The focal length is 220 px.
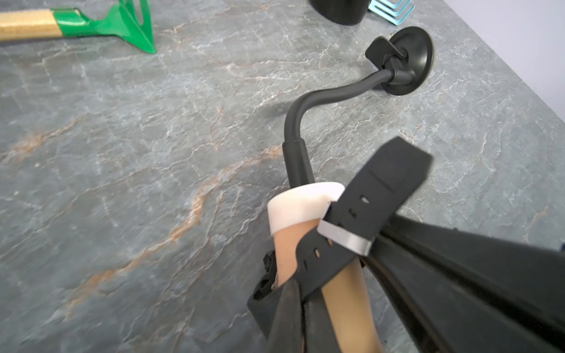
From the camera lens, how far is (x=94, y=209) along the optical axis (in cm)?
14.4

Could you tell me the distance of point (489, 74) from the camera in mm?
359

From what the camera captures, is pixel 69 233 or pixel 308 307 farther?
pixel 69 233

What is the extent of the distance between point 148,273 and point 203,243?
0.03 metres

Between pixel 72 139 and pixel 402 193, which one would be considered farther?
pixel 72 139

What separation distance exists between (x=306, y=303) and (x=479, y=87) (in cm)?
43.9

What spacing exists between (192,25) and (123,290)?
23.8 centimetres

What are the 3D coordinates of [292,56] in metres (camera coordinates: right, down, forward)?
(0.013, -0.133, 0.253)

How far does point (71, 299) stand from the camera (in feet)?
0.41

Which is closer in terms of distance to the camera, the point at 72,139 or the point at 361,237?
the point at 361,237

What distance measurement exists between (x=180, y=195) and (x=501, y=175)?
35.2 cm

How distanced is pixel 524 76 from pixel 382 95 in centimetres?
38.0

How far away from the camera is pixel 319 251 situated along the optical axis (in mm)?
78

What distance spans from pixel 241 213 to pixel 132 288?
0.238 feet

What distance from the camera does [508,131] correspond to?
294mm

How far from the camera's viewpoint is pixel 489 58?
391 millimetres

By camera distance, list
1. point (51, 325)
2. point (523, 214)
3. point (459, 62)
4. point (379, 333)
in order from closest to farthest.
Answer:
point (51, 325) → point (379, 333) → point (523, 214) → point (459, 62)

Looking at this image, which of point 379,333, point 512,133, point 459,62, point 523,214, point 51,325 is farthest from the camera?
point 459,62

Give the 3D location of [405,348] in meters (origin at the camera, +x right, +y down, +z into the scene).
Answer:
(0.085, 0.111, 0.146)

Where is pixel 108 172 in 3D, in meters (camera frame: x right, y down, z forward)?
(-0.118, -0.003, 0.155)

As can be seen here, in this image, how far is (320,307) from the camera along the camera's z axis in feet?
0.25

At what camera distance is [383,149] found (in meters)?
0.07

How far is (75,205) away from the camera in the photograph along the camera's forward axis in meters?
0.14
